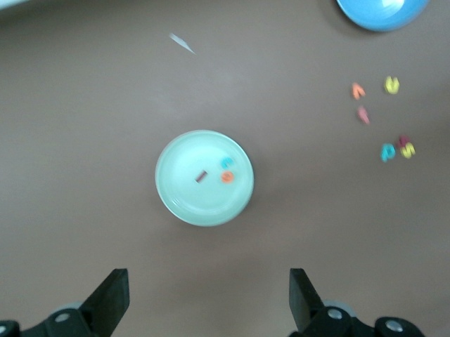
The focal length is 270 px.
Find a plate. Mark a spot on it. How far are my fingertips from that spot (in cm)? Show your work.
Where the fingertips would meet: at (210, 274), depth: about 16.4 cm
Plate: at (204, 175), depth: about 57.2 cm
Forward = object depth - fingertip depth = 57.2 - 16.4 = 40.8 cm
Right of the fingertips: about -3.8 cm
Down from the fingertips: about -5.3 cm
Total distance = sqrt(forward^2 + right^2 + down^2) = sqrt(40.8^2 + (-3.8)^2 + (-5.3)^2) = 41.3 cm
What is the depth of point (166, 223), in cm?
59.4
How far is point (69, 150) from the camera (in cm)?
56.2
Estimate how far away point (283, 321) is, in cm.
64.5
